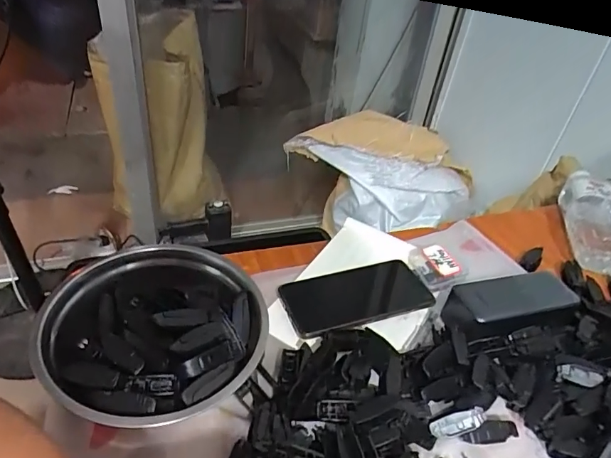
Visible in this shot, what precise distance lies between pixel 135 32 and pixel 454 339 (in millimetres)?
1001

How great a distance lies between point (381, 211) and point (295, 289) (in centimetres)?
71.5

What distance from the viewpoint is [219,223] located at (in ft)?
4.122

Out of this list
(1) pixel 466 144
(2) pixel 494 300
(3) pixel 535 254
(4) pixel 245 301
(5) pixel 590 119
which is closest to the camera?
(4) pixel 245 301

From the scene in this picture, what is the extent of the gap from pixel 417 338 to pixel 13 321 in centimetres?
107.5

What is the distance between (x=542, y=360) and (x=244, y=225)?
1.077 metres

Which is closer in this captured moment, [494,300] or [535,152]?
[494,300]

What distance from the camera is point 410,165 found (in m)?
1.130

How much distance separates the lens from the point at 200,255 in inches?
18.51

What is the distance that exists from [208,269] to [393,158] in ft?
2.513

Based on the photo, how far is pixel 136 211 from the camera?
1475 mm

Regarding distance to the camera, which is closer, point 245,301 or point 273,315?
point 245,301

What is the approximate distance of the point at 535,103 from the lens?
140.4 cm

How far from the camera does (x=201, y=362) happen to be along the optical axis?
358 millimetres

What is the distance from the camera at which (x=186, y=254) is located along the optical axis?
0.469 meters

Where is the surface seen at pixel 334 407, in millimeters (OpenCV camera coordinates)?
(24, 153, 380)

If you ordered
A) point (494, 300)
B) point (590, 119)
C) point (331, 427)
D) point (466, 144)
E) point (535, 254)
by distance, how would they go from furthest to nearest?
point (466, 144) → point (590, 119) → point (535, 254) → point (494, 300) → point (331, 427)

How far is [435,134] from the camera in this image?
1179 mm

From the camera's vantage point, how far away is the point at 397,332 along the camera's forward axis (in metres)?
0.501

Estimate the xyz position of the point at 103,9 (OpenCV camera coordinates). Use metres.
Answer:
(-0.476, -0.516, 0.996)

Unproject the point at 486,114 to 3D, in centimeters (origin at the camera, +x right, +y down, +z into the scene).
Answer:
(54.3, -34.5, 138.7)

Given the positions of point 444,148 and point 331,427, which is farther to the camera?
point 444,148

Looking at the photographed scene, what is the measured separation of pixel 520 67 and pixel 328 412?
121.7 centimetres
